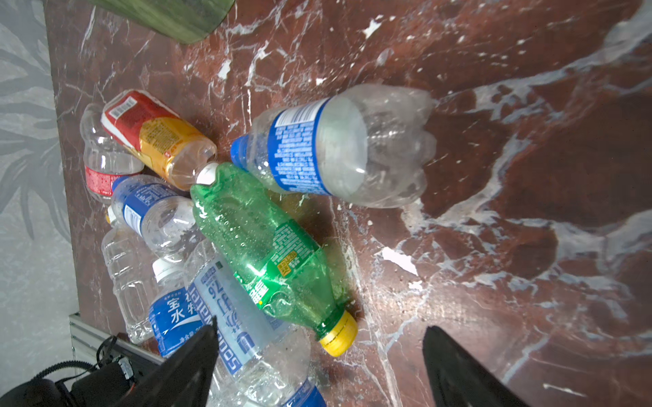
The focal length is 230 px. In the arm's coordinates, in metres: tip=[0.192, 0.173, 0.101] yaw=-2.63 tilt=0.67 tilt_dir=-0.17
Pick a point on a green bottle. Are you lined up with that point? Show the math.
Green bottle: pixel (275, 257)
Spot straight below the gripper: (379, 268)
Error right in the picture ≈ -0.056 m
Error up in the picture ≈ 0.012 m
Picture right, in the arm's axes = (cos(yaw), sin(yaw)) = (cos(-2.63), sin(-2.63)) = (-0.872, -0.490)
Picture up, in the arm's axes = (-sin(yaw), cos(yaw)) = (0.490, -0.872)
Move = error right × picture right + error up × picture up = -0.056 × (-0.872, -0.490) + 0.012 × (0.490, -0.872) = (0.055, 0.017) m
New position = tip + move = (0.192, 0.173) + (0.055, 0.017) = (0.247, 0.190) m
Distance to move = √(0.055² + 0.017²) = 0.058 m
Lined up (within 0.02 m)? 0.058 ≥ 0.02, so no
